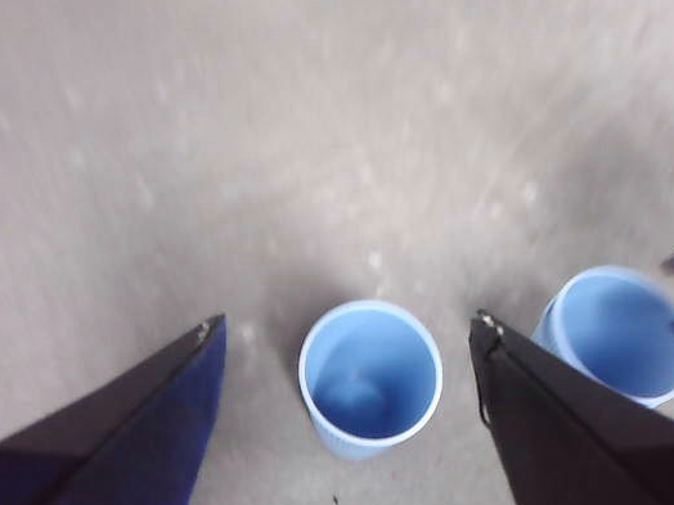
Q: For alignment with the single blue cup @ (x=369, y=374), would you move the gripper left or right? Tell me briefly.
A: Right, as far as I can tell.
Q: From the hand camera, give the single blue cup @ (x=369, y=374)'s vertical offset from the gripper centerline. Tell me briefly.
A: Estimate: 19.1 centimeters down.
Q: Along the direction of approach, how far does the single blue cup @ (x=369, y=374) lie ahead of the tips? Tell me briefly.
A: The single blue cup @ (x=369, y=374) is 24.8 centimeters ahead.
